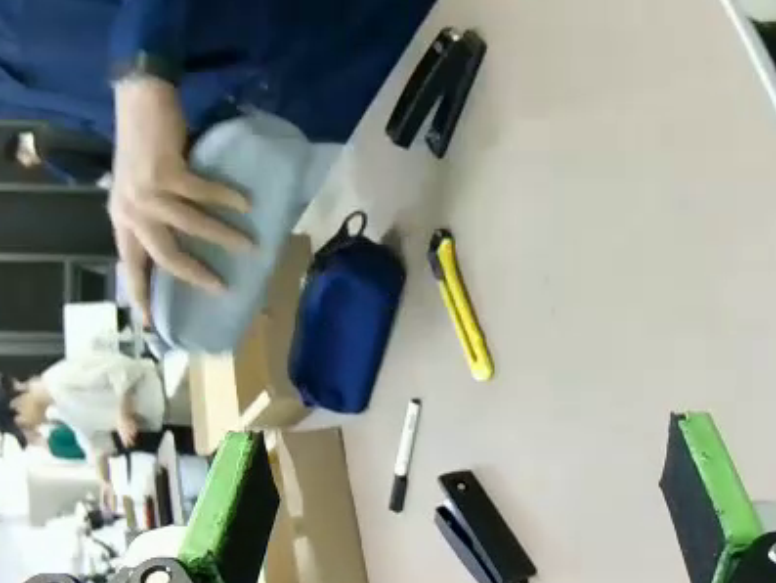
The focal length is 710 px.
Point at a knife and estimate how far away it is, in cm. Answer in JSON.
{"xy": [460, 308], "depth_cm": 61.0}
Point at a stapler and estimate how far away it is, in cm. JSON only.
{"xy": [485, 533], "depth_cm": 54.7}
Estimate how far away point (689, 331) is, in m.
0.399
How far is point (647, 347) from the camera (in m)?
0.428
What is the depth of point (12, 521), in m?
5.126
